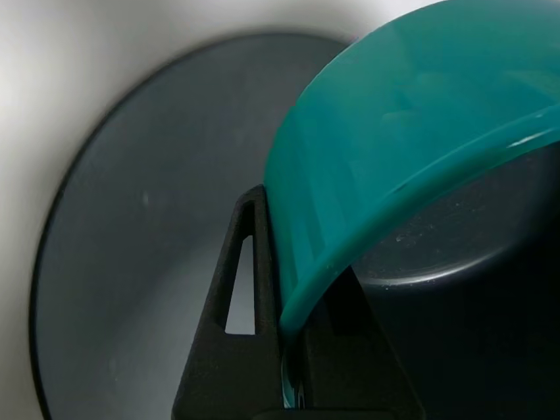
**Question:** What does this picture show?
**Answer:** A close view of a black gripper holding the rim of a shiny teal, curved object above a dark gray round plate on a pale surface.

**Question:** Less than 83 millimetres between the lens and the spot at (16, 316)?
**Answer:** No

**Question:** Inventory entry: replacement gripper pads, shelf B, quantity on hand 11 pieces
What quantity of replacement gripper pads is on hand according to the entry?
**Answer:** 11 pieces

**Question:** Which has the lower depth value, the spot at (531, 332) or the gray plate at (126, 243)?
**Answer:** The spot at (531, 332)

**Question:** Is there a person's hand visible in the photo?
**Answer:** No

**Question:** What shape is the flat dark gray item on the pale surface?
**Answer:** Round

